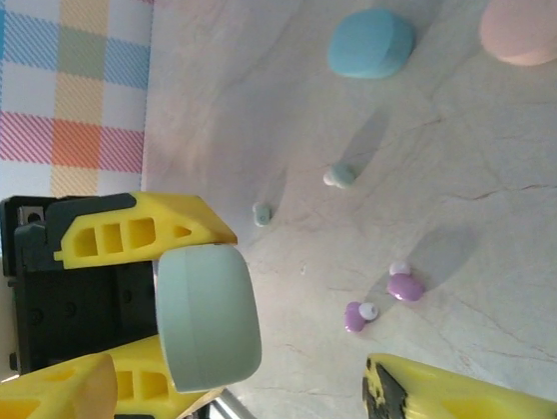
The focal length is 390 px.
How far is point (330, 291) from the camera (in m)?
0.31
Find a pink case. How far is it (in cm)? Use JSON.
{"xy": [522, 19], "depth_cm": 17.4}
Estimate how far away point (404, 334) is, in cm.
25.0
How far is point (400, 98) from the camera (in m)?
0.26
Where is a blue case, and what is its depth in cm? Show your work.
Pixel: (370, 43)
Edges: (330, 43), (413, 43)
Size in pixels = 413 - 330 = 83 px
Actual size ≈ 5.7 cm
Depth = focal length * actual size / size in pixels = 390 * 5.7 / 83 = 26.8 cm
